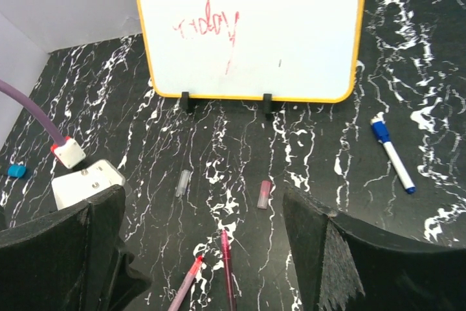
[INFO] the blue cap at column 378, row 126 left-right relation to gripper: right
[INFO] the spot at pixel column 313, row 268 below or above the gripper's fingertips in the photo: below
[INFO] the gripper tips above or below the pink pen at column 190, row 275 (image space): above
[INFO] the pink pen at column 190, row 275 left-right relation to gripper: left
